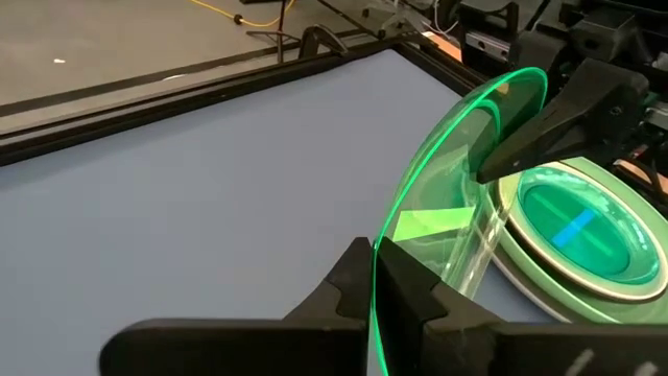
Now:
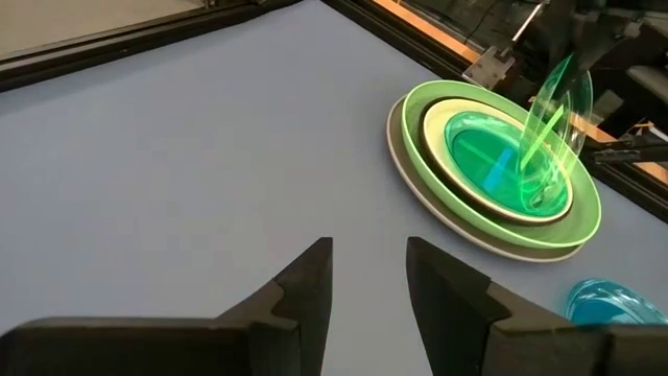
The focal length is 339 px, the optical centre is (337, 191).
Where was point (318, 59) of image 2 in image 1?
[391, 107]
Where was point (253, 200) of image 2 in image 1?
[329, 244]
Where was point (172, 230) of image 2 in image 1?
[256, 267]
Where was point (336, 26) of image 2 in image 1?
[408, 75]
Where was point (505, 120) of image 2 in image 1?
[583, 178]
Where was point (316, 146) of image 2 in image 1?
[389, 194]
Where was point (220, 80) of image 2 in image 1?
[302, 125]
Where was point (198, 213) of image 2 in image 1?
[279, 253]
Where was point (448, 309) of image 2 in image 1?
on the gripper
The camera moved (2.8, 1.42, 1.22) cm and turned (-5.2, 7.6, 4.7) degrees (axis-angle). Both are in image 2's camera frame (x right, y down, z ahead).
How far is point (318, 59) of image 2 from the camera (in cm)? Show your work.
Match in image 1: (391, 107)
Lens distortion: small
With the camera's turn undone = (391, 107) rotated by (5.2, -7.6, -4.7) degrees = (338, 72)
Shift in x = 338 - 318 = 20 px
Pixels from centre = 338 - 337 = 1 px
Depth = (focal length · move right - pixels from centre · move ahead) / shift = (339 · 2.8 - 1 · 1.22) / 20 = (949.2 - 1.22) / 20 = 947.98 / 20 = 47.4 cm
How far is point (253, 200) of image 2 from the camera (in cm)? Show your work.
Match in image 1: (329, 244)
Lens distortion: small
With the camera's turn undone = (329, 244) rotated by (5.2, -7.6, -4.7) degrees = (287, 216)
Shift in x = 287 - 253 = 34 px
Pixels from centre = 287 - 337 = -50 px
Depth = (focal length · move right - pixels from centre · move ahead) / shift = (339 · 2.8 - (-50) · 1.22) / 34 = (949.2 - (-61)) / 34 = 1010.2 / 34 = 29.7 cm
